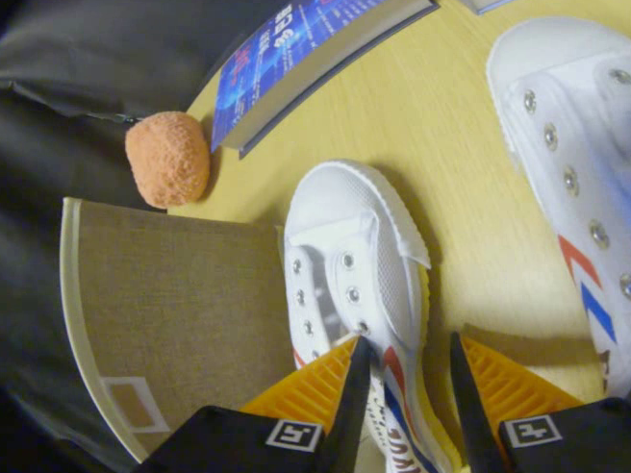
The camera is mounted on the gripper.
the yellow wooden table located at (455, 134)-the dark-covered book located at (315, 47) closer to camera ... the yellow wooden table
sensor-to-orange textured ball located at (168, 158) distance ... 0.343 m
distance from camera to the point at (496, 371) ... 0.094 m
